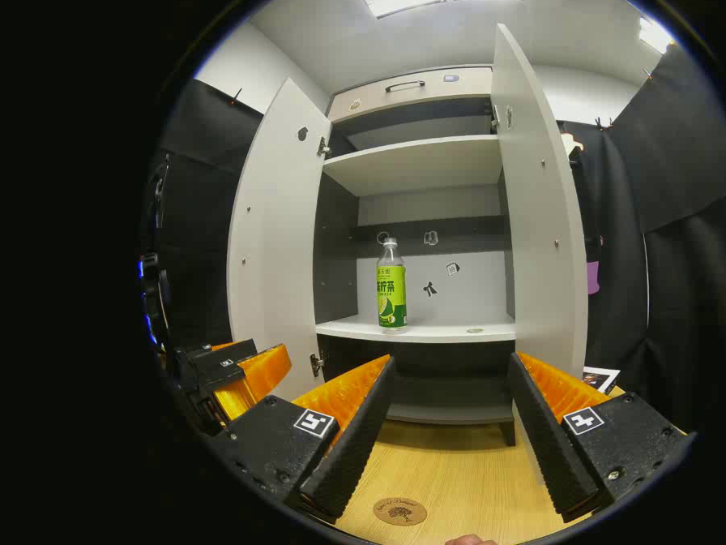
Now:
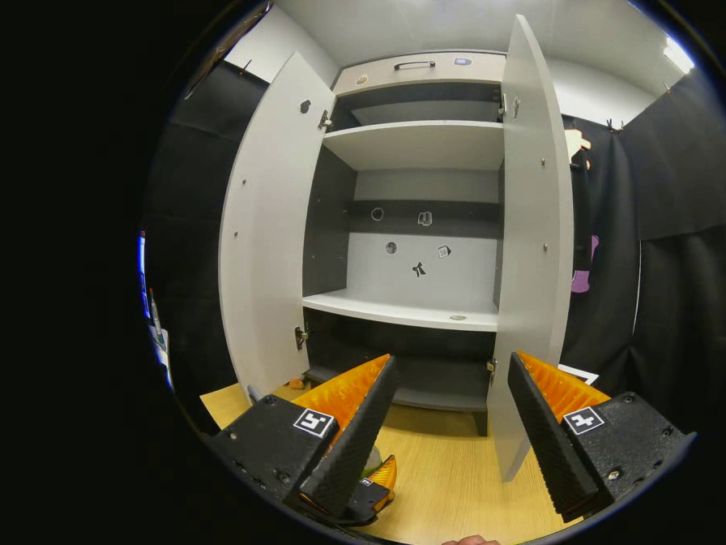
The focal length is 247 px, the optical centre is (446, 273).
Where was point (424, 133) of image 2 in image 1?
[421, 152]
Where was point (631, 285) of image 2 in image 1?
[640, 282]
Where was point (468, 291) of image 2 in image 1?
[481, 305]
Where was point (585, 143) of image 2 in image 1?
[578, 145]
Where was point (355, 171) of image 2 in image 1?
[356, 197]
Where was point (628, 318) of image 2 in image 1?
[642, 314]
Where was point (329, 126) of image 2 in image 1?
[327, 152]
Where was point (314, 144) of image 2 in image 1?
[315, 171]
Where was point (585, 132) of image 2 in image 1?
[576, 135]
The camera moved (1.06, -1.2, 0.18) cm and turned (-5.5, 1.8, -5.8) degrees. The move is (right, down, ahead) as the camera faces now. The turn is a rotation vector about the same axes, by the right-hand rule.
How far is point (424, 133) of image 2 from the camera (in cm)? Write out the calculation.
Same point in image 1: (421, 152)
Lens distortion: too large to triangulate
Depth ≈ 47.5 cm
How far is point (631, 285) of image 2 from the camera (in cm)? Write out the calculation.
Same point in image 1: (640, 282)
Lens distortion: too large to triangulate
Depth ≈ 86.5 cm
